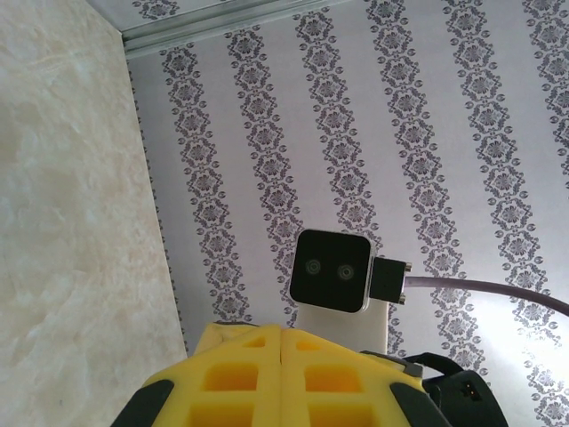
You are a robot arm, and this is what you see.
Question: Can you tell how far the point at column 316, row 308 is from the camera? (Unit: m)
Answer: 0.191 meters.

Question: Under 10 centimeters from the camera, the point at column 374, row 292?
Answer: No.

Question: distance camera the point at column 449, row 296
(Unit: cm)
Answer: 63.1 centimeters.

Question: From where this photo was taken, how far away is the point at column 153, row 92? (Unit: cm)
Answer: 68.3 centimeters.

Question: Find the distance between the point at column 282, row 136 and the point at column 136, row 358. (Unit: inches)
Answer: 17.3 inches.

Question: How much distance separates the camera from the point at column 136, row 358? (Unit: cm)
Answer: 43.9 centimeters.

